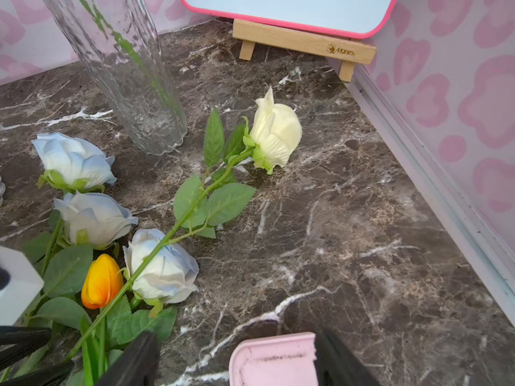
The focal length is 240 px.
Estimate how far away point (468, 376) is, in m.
0.20
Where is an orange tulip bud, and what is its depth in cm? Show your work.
Location: (102, 285)
Opposite edges: (87, 273), (115, 295)
Apparent size = √((115 − 87)² + (295 − 273)²) = 36 px
True size ≈ 3.1 cm
Depth = focal length × true size / apparent size = 240 × 3.1 / 36 = 20.7 cm
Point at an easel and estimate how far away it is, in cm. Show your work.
Location: (354, 53)
Opposite edges: (233, 35), (366, 64)
Apparent size = √((366 − 233)² + (64 − 35)²) = 136 px
True size ≈ 18.8 cm
Depth = focal length × true size / apparent size = 240 × 18.8 / 136 = 33.2 cm
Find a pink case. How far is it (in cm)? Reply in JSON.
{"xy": [273, 373], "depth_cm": 18.9}
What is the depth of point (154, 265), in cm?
21.1
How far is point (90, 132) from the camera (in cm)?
34.5
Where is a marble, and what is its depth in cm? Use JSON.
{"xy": [338, 254], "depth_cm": 25.1}
